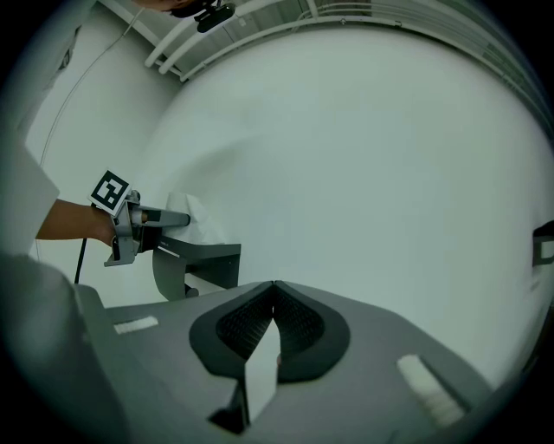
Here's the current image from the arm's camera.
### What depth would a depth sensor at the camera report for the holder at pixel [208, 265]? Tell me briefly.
28.7 centimeters or so.

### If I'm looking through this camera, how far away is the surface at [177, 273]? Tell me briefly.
Somewhere near 18.5 centimeters.

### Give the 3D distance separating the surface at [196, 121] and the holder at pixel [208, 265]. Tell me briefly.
That's roughly 60.4 centimeters.

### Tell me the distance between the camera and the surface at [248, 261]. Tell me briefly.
Somewhere near 25.7 centimeters.

